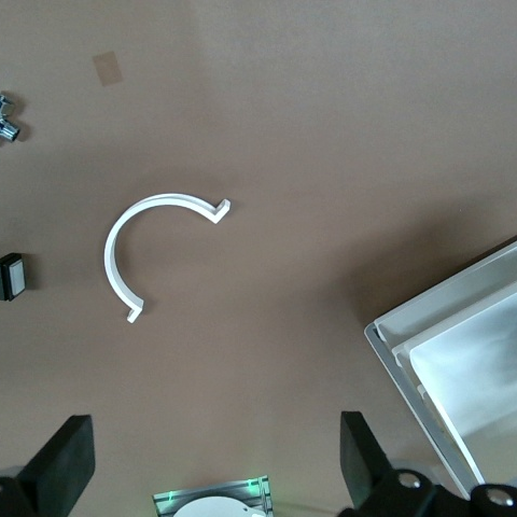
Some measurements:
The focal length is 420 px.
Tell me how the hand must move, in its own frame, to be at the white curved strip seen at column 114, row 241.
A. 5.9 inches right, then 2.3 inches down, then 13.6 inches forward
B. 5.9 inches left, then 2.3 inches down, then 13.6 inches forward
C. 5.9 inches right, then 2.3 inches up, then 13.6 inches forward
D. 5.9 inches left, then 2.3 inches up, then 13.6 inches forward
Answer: D
